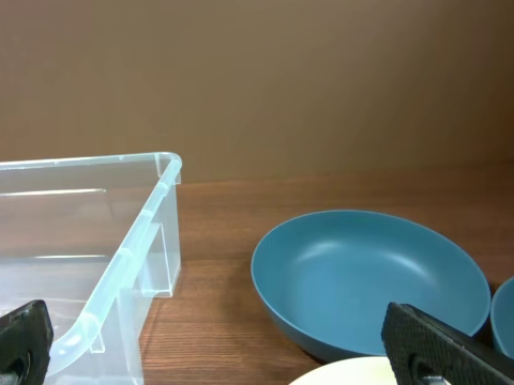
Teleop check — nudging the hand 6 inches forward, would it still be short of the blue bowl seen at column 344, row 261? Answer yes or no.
yes

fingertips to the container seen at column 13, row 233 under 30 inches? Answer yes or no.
yes

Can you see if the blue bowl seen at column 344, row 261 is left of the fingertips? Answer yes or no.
no

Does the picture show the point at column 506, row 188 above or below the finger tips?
above

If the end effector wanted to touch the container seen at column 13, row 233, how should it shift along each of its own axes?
left: 10.8 inches; down: 6.4 inches; forward: 12.0 inches

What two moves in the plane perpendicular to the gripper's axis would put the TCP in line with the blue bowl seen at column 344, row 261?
right: 5.2 inches; down: 6.5 inches

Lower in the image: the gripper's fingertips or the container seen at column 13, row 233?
the gripper's fingertips

